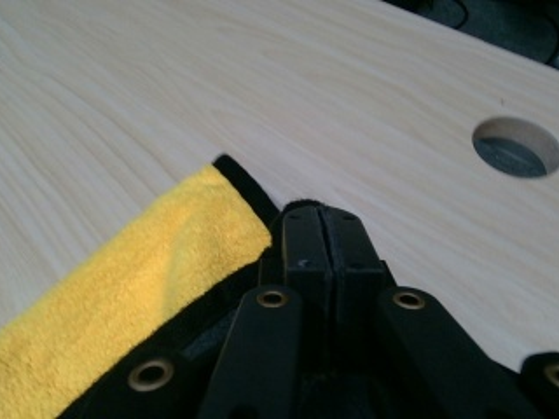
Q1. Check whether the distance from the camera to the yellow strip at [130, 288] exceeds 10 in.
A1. no

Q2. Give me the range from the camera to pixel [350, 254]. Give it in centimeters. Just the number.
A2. 8.6

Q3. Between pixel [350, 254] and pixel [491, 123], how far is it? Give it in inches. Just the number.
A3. 8.0

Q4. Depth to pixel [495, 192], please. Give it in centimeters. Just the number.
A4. 20.5

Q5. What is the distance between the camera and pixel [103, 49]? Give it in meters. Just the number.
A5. 0.296

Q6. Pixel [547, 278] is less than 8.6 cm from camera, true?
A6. no

